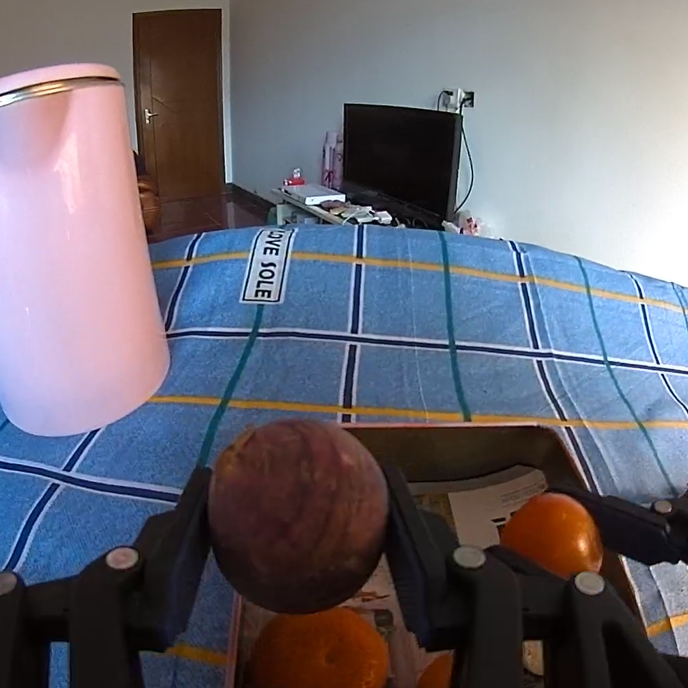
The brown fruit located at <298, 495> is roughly forty millimetres across.
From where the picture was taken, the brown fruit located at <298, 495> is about eighty-three millimetres away.
